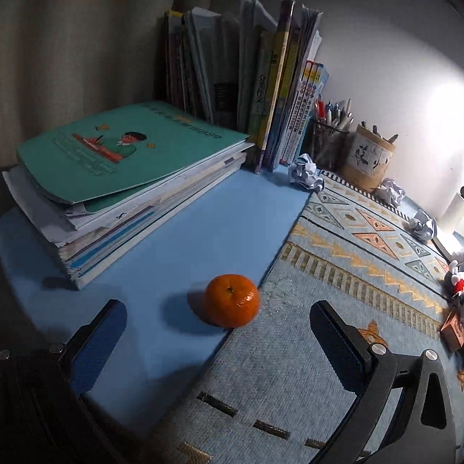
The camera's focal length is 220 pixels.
Starting from the centre of the picture, which direction leads away from the green cover at [126, 157], right or left?
Answer: Right.
From the camera's own point of view, is the green cover at [126, 157] toward its right or left?
Answer: Left.
Which side should I shove the bamboo cup from, left or right, so it slides out of the frame across the more distant side edge?
Answer: Right.
Which edge of the image, left or right, should be trimmed inward to remove the bamboo cup while keeping the tangerine at [232, 301]?
Answer: Right.
If a background remover erased everything farther away than the nearer of the tangerine at [232, 301] and the bamboo cup, would the tangerine at [232, 301] be erased?
Answer: No.
